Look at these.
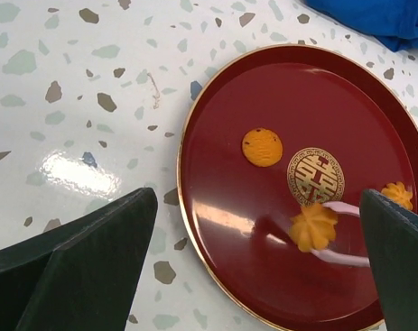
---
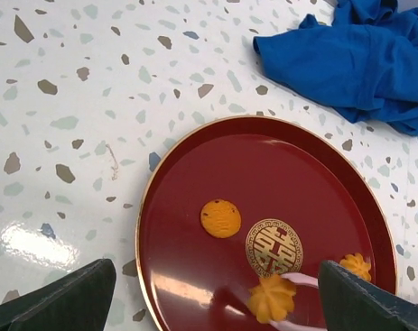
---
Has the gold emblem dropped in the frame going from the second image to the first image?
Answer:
no
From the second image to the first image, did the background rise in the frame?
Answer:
yes
